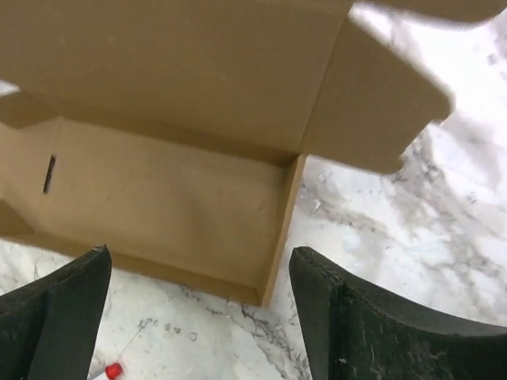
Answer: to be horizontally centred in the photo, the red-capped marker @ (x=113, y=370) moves right.
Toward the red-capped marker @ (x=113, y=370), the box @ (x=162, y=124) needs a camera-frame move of 3.7 cm left, 16.2 cm down and 2.3 cm forward.
